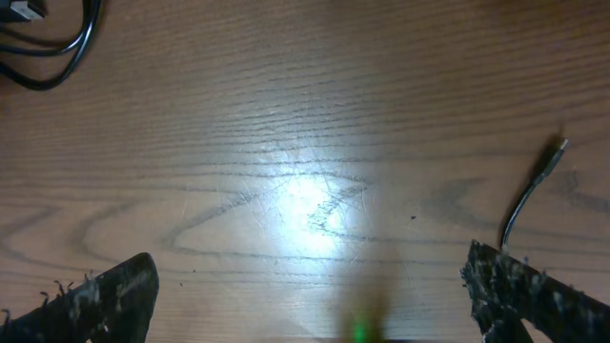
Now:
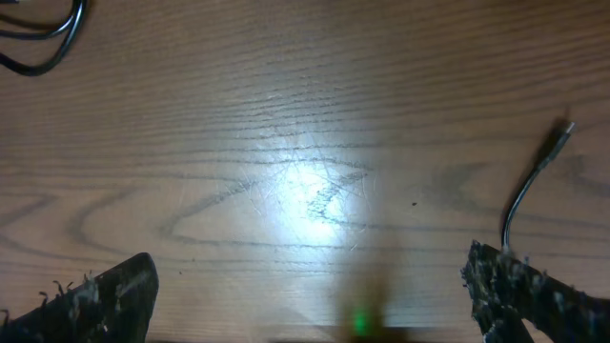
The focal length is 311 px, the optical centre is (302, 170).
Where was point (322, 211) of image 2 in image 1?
[322, 224]
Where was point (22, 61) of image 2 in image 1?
[32, 76]
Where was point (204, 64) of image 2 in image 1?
[208, 80]
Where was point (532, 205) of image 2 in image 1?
[529, 219]
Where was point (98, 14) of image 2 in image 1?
[107, 32]
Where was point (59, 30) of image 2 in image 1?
[69, 47]
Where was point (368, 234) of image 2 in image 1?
[368, 247]
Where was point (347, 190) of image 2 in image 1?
[347, 203]
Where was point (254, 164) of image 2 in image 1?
[255, 177]
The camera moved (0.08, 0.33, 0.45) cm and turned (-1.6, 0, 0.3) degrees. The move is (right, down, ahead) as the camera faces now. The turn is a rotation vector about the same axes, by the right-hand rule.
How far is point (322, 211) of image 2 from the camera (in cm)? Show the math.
Match in image 1: (322, 224)
Lens distortion: small
Without the rotation = (322, 224) rotated by (1.6, 0, -0.3) degrees = (322, 215)
Disparity in y = 215 - 211 = 4 px, too small to triangulate
Depth by eye ≈ 24.1 cm
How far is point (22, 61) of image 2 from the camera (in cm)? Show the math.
Match in image 1: (32, 76)
Lens distortion: small
Without the rotation = (32, 76) rotated by (1.6, 0, -0.3) degrees = (29, 68)
Disparity in x = 29 - 22 = 7 px, too small to triangulate
Depth by eye ≈ 22.1 cm
